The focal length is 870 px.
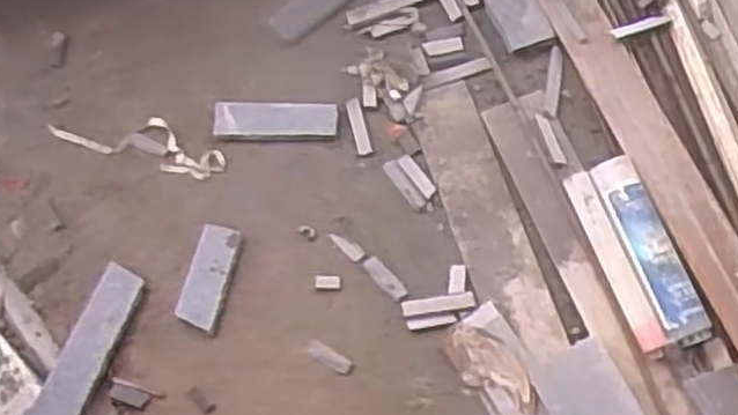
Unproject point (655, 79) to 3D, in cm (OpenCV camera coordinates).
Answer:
(40.7, -18.2, 123.0)

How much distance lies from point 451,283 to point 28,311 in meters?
0.562

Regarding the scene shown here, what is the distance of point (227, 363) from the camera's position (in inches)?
45.46

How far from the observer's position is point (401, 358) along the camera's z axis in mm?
1122

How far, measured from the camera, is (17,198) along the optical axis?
3.944 feet

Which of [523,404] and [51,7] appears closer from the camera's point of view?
[523,404]

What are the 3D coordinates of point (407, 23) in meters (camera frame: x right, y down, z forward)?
(0.057, -0.270, 1.269)

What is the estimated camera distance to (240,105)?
121.8 cm

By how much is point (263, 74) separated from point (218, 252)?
266 mm

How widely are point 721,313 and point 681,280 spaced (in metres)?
0.076

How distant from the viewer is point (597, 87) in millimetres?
1229

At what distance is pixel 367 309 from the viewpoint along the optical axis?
3.743 feet

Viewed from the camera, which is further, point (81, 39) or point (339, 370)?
point (81, 39)

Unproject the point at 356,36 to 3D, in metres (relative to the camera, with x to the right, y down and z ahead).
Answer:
(-0.018, -0.250, 1.263)

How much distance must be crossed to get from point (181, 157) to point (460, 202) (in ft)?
1.293

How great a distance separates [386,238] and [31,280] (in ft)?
1.580

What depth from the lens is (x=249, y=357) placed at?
1131 millimetres

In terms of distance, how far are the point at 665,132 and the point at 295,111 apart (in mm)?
513

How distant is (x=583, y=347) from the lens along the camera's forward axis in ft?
3.647

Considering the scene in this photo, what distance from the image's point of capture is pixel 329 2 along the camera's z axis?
4.190ft

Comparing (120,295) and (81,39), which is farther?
(81,39)
